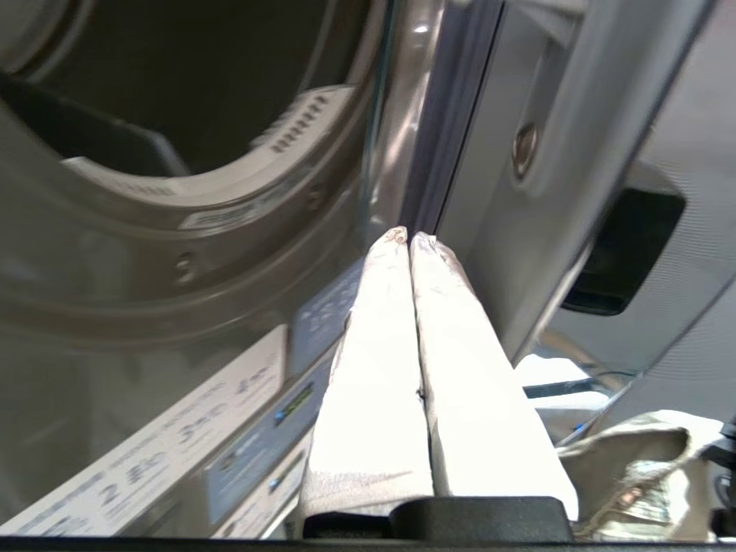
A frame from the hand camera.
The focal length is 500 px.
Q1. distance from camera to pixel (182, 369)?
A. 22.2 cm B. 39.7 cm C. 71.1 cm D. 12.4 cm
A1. B

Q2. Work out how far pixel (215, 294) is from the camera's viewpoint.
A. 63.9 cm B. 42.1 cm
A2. B

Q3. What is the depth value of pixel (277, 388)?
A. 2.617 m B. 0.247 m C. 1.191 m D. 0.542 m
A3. D

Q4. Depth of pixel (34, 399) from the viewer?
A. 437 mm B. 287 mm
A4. B

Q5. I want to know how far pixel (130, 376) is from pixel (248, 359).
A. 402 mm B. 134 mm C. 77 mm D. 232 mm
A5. B

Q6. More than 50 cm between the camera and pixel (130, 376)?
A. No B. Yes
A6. A

